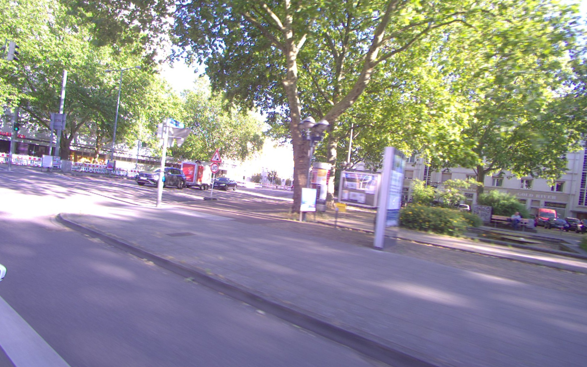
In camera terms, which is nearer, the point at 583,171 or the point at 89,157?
the point at 583,171

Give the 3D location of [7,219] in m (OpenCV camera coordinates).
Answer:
(-6.25, 0.76, 6.73)

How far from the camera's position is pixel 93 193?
13.5m

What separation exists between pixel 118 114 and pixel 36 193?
85.5 feet

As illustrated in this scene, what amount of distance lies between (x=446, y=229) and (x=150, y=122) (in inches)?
2012

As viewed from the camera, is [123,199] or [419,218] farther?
[123,199]

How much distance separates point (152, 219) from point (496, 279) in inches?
322

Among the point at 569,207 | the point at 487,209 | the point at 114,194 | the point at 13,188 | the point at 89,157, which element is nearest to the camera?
the point at 13,188

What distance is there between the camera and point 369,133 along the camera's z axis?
27.0 meters

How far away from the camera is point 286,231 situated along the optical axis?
8.56m

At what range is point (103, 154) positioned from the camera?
56.1m

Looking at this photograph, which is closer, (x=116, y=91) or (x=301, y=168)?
(x=301, y=168)

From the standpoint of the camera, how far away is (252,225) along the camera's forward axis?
9.15m

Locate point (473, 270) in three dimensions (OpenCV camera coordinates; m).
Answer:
(3.80, 1.76, 6.44)

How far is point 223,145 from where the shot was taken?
6147 cm

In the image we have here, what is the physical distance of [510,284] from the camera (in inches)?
218

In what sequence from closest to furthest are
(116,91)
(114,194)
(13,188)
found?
1. (13,188)
2. (114,194)
3. (116,91)

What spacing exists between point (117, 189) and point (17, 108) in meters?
32.5

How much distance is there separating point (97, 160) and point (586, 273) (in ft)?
191

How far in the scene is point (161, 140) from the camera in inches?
467

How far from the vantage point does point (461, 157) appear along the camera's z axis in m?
17.2

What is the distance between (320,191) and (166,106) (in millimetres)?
37011

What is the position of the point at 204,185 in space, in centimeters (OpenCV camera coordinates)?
(-852, 18, 2953)
